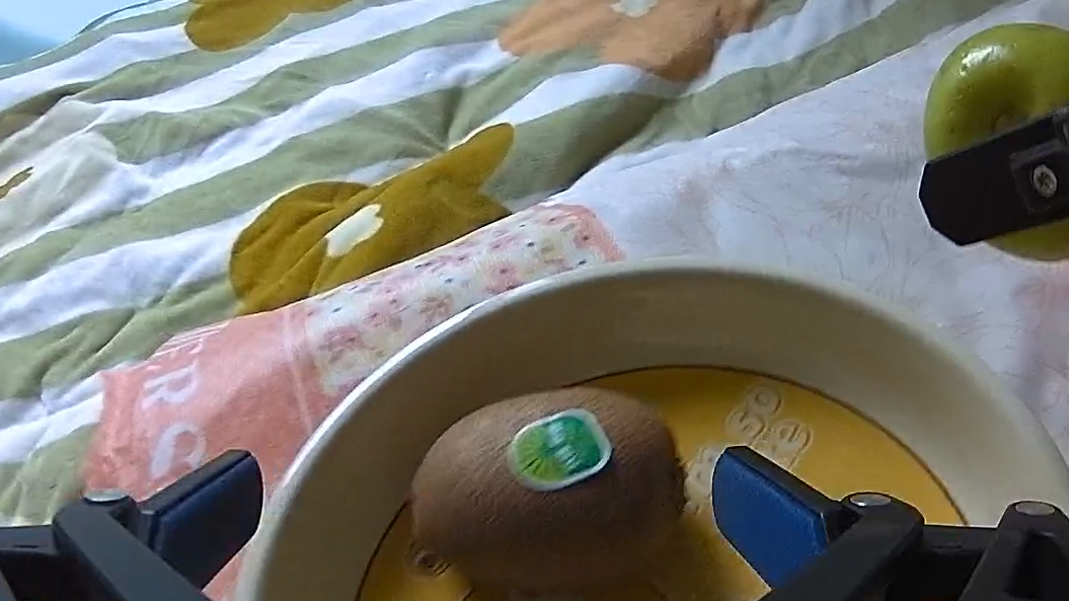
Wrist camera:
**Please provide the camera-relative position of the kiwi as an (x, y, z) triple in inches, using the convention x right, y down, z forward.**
(0.5, 1.8, 6.1)

